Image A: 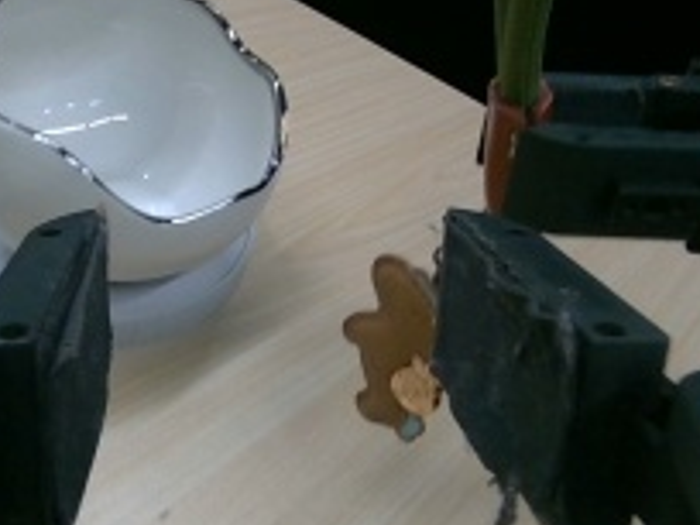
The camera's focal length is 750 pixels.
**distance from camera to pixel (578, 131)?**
0.169 metres

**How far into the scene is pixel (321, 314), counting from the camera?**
0.343 metres

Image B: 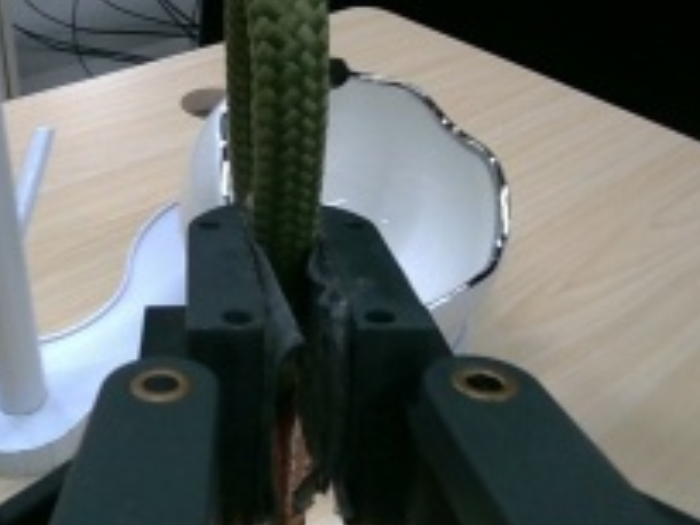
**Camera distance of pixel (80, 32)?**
1.998 metres

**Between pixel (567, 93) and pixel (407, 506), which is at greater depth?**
Pixel (567, 93)

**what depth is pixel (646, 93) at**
1.080 metres

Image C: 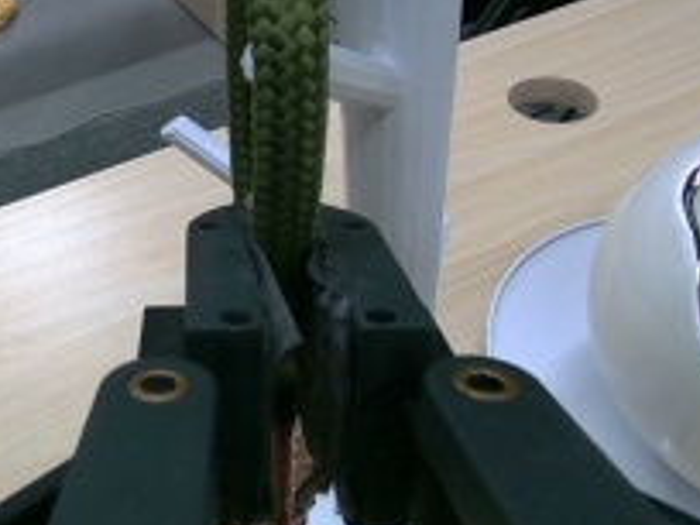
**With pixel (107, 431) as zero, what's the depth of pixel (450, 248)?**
0.310 metres

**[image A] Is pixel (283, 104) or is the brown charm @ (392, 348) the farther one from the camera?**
Pixel (283, 104)

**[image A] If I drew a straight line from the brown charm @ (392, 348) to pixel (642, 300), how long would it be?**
0.253 metres

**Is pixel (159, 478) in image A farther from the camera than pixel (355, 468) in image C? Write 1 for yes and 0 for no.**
1

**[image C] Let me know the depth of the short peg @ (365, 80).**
0.120 metres

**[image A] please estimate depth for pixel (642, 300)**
0.436 metres

